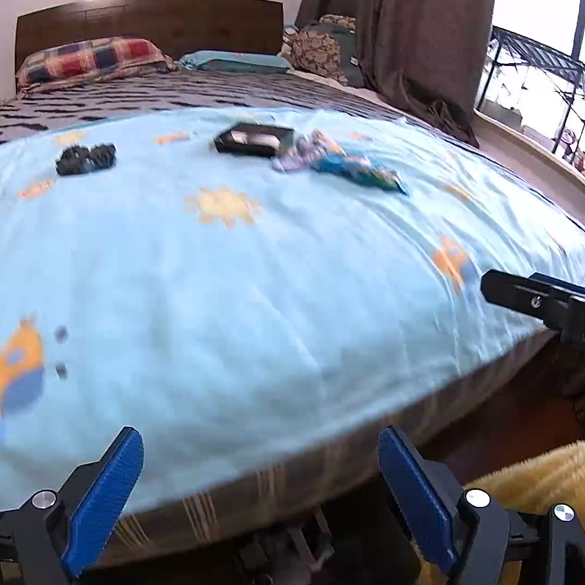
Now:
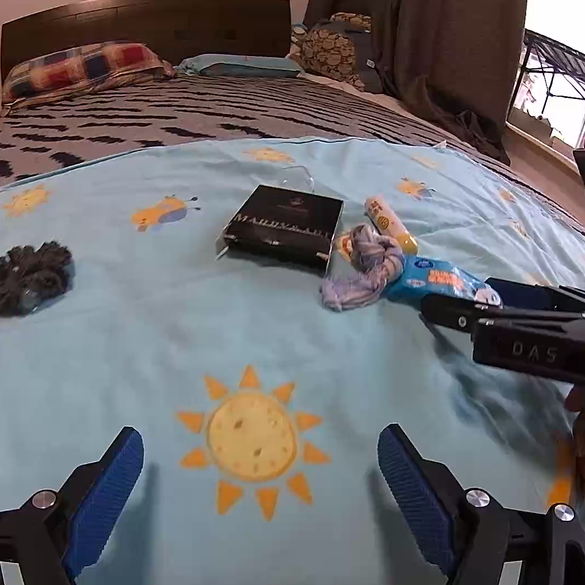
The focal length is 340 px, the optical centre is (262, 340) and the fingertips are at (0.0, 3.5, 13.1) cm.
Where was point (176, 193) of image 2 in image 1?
[182, 130]
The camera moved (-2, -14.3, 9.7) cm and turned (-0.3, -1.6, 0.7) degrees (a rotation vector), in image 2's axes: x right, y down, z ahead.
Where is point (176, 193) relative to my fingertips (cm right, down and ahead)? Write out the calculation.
In image 1: (182, 130)
Lens distortion: too large to triangulate
Depth ≈ 28.5 cm
Right of the camera ≈ -8.0 cm
Down from the camera ≈ -13.6 cm
Offset = (right, down, depth) - fingertips = (-8.0, -13.6, 28.5) - (0.0, 3.5, 13.1) = (-8.0, -17.1, 15.4) cm
Between the fingers? no
